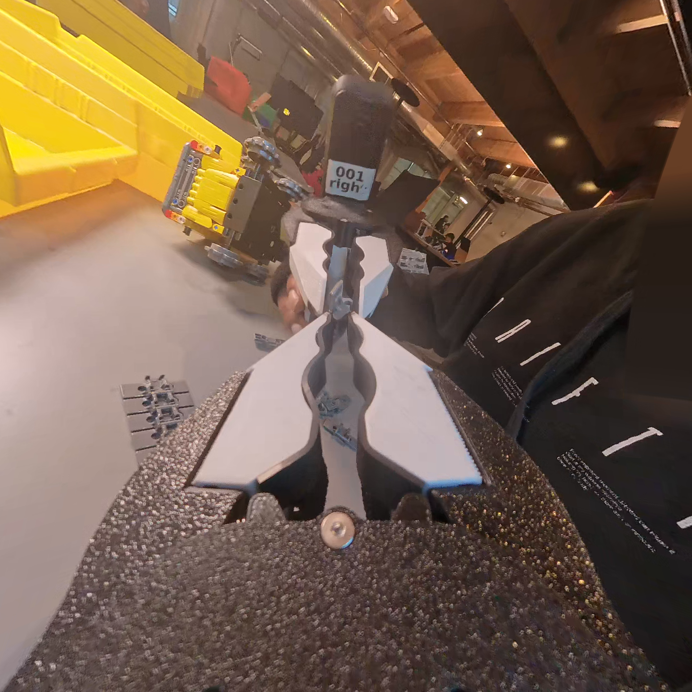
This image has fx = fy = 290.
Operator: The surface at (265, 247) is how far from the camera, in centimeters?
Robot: About 33.7 centimeters.
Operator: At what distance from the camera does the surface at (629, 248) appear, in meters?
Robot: About 0.268 meters.
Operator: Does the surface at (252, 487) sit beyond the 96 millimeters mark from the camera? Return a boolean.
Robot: False
